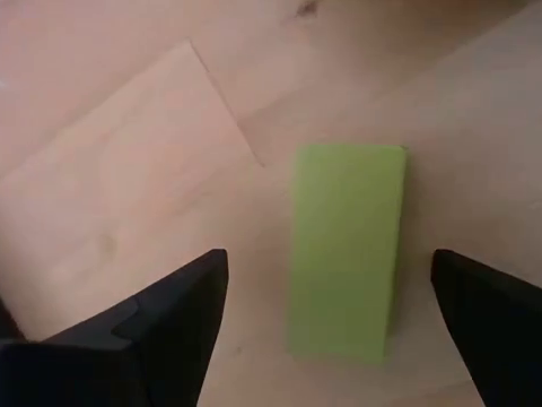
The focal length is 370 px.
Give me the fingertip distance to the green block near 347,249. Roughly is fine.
1 centimeter.

